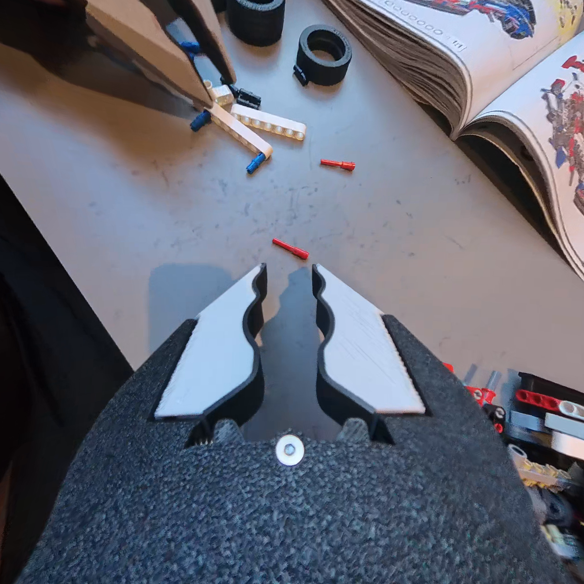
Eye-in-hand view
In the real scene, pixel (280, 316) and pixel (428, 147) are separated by 189 mm, point to point.
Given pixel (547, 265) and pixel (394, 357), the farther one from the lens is pixel (547, 265).
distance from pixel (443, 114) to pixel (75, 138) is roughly 283 mm
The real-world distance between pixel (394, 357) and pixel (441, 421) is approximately 21 mm.
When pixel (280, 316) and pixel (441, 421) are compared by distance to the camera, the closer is pixel (441, 421).
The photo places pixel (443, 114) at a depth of 217 mm.
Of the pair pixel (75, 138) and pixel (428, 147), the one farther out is pixel (428, 147).
